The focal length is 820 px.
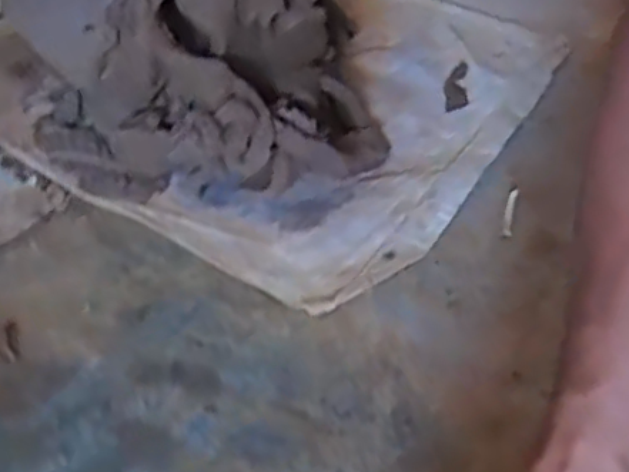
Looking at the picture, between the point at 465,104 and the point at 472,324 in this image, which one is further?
the point at 465,104

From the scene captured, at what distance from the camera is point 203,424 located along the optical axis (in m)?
0.469

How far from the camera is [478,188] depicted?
63.7 centimetres

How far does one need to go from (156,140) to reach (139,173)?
0.037 m

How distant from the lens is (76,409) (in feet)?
1.541

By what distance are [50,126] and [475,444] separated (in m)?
0.398

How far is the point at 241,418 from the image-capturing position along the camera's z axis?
0.476 metres

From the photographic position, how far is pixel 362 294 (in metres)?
0.552

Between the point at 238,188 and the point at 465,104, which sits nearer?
the point at 238,188

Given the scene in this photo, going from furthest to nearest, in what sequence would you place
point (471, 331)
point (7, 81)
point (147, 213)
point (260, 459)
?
point (7, 81), point (147, 213), point (471, 331), point (260, 459)

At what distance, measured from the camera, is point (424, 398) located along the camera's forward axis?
498 millimetres

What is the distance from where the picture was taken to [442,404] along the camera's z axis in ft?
1.624

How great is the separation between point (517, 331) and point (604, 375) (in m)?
0.210

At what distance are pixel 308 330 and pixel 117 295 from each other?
0.127 meters

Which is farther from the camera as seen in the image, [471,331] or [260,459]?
[471,331]

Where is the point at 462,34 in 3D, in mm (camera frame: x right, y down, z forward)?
(143, -194, 799)

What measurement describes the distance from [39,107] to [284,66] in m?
0.203

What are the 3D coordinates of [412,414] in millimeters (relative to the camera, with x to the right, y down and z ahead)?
(59, 107, 490)

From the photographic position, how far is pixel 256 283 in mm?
551

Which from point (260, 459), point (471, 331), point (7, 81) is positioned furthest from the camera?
point (7, 81)

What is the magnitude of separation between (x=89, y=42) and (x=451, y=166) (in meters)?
0.291

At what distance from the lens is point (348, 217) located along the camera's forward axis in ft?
1.948

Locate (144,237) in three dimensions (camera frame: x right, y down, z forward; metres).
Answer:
(-0.121, 0.001, 0.576)
